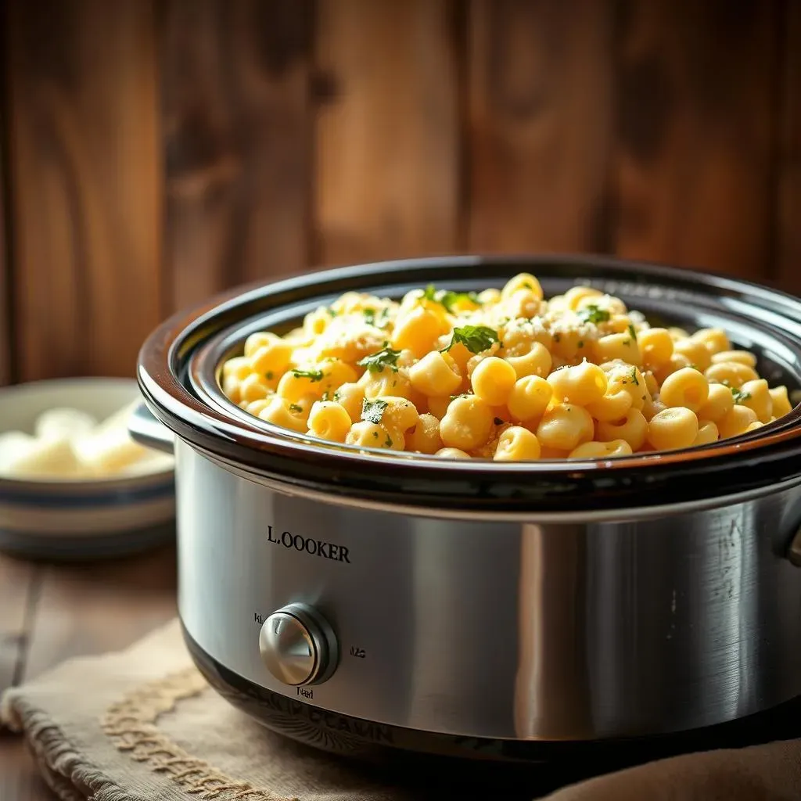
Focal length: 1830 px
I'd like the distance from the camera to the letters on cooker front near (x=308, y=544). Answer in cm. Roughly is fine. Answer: Looking through the camera, the letters on cooker front near (x=308, y=544) is about 75 centimetres away.
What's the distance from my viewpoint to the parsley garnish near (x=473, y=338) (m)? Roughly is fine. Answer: From the lens, the parsley garnish near (x=473, y=338) is about 0.82 metres away.
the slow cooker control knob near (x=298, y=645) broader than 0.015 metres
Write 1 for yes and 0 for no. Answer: 1
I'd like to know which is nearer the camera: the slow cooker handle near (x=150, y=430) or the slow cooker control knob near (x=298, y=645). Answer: Depth-wise, of the slow cooker handle near (x=150, y=430) and the slow cooker control knob near (x=298, y=645), the nearer is the slow cooker control knob.
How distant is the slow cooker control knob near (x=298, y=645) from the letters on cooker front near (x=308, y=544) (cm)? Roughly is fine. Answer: distance from the letters on cooker front near (x=308, y=544) to the slow cooker control knob near (x=298, y=645) is roughly 4 centimetres
